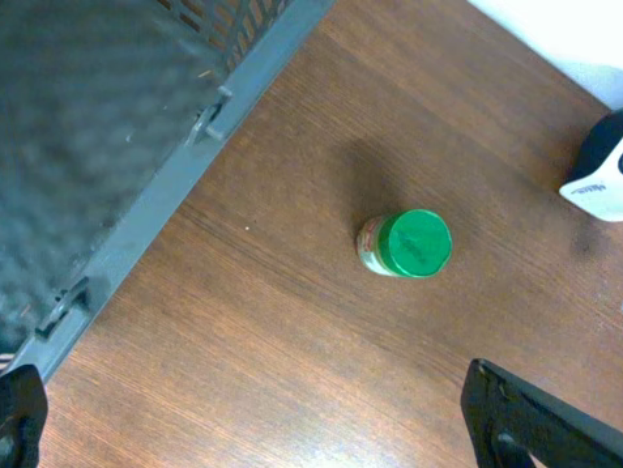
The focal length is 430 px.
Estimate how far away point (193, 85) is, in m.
0.463
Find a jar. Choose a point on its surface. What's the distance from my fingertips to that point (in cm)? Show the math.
Where the fingertips would meet: at (253, 386), depth ≈ 9.5 cm
Jar: at (405, 242), depth ≈ 40.6 cm
Ahead = object depth - fingertip depth = 40.6 - 9.5 = 31.1 cm
Right of the fingertips ≈ 14.3 cm
Down from the fingertips ≈ -2.8 cm
Straight-line distance = √(ahead² + right² + down²) = √(31.1² + 14.3² + (-2.8)²) = 34.3 cm
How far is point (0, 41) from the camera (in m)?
0.436
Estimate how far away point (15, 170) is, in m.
0.432
